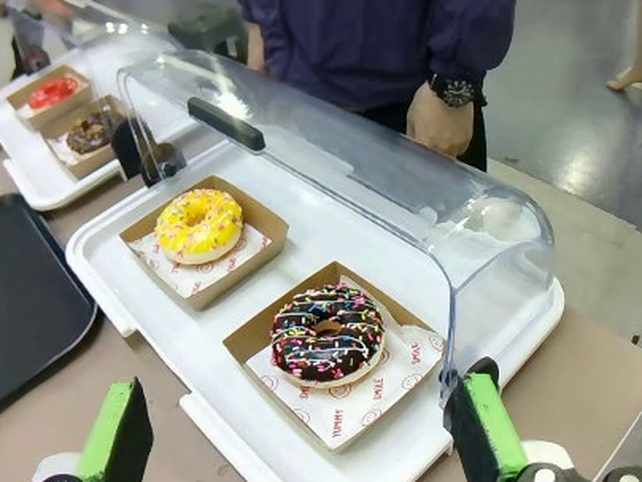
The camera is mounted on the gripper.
Operator: I'm checking: point x=162, y=314 further than 90 centimeters from the camera?
Robot: No.
Operator: depth of point x=571, y=339
Give it in cm. Roughly is fine.
Robot: 40 centimeters.
Operator: What's the distance to the yellow donut at x=199, y=223 from the camera position (cm)? Roughly is fine.
Robot: 50 centimeters.
Operator: Judge whether point x=245, y=409 lies more than 20 centimeters away from the camera.
Robot: Yes.
Operator: What's the distance to point x=188, y=236 from the camera position (cm)? Roughly is fine.
Robot: 48 centimeters.
Operator: quick q: point x=145, y=331 under 80 centimeters from the cam?
Robot: Yes.
